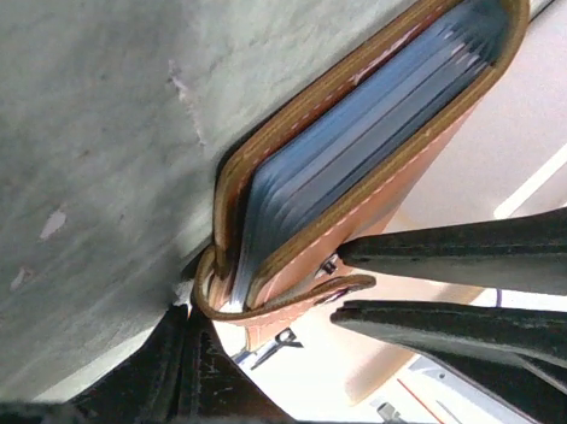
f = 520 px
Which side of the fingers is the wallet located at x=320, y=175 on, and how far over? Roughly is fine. 3 cm right
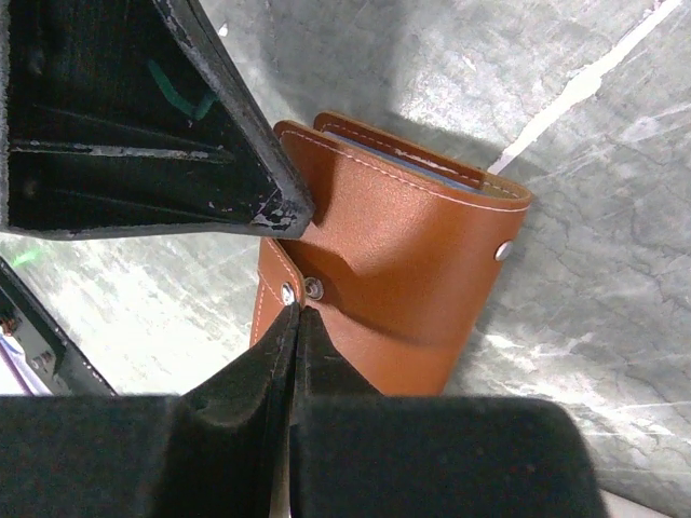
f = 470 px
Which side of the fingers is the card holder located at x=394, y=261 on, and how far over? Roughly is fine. 3 cm right
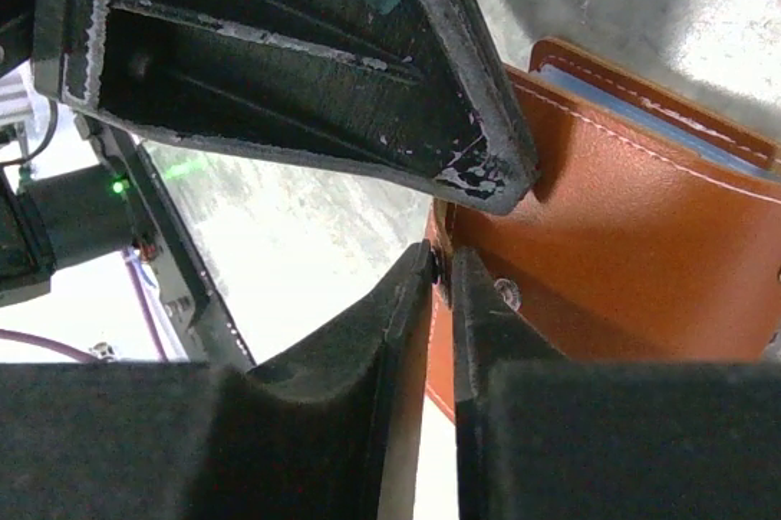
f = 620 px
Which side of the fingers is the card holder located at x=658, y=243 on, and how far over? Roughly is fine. 4 cm right
